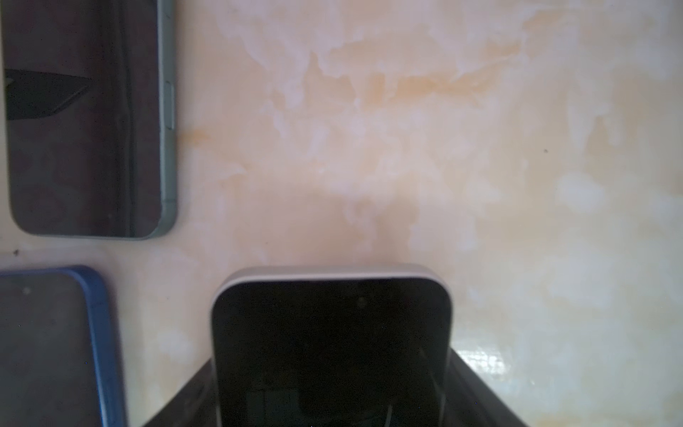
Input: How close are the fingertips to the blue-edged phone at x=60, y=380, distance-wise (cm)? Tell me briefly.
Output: The blue-edged phone at x=60, y=380 lies roughly 10.8 cm from the fingertips.
